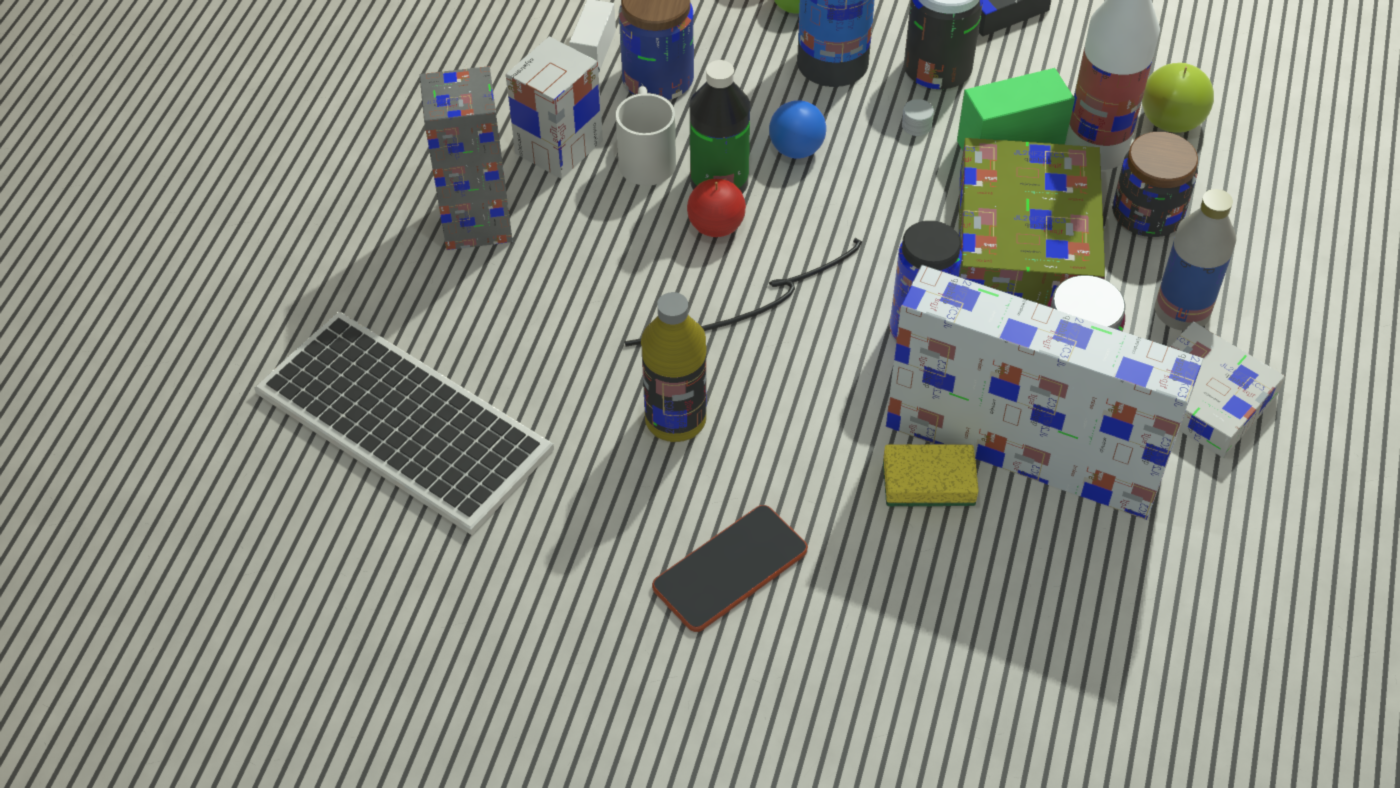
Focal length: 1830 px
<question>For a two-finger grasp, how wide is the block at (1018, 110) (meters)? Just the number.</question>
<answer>0.07</answer>
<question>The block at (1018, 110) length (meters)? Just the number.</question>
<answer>0.13</answer>
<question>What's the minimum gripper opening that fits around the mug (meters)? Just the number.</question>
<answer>0.06</answer>
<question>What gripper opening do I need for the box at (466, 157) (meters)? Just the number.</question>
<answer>0.07</answer>
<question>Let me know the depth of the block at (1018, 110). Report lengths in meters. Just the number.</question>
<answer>2.07</answer>
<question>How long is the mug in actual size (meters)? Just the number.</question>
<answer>0.11</answer>
